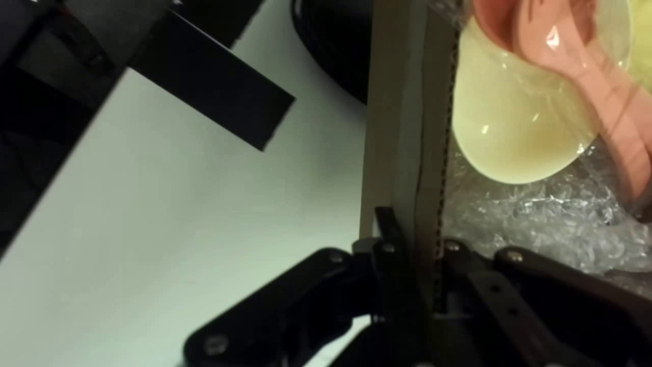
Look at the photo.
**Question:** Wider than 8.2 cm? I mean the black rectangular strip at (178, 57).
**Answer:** no

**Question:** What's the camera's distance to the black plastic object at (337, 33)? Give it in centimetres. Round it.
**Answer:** 29 cm

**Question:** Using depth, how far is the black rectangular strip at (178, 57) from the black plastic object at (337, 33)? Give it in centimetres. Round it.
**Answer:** 12 cm

